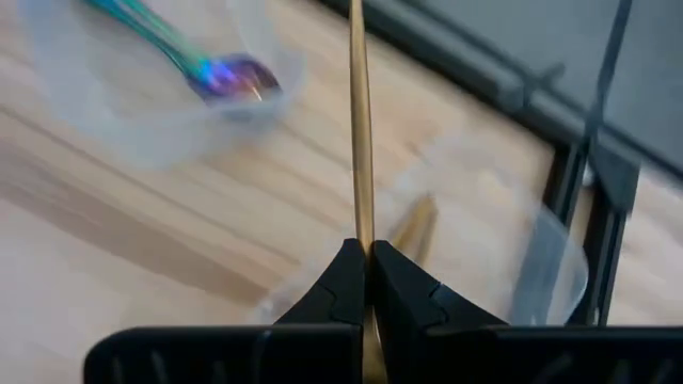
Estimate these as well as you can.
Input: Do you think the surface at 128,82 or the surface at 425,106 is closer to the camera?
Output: the surface at 128,82
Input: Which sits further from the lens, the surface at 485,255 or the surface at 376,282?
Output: the surface at 485,255
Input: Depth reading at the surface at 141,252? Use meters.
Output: 0.248 meters
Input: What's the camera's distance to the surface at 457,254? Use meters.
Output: 0.305 meters
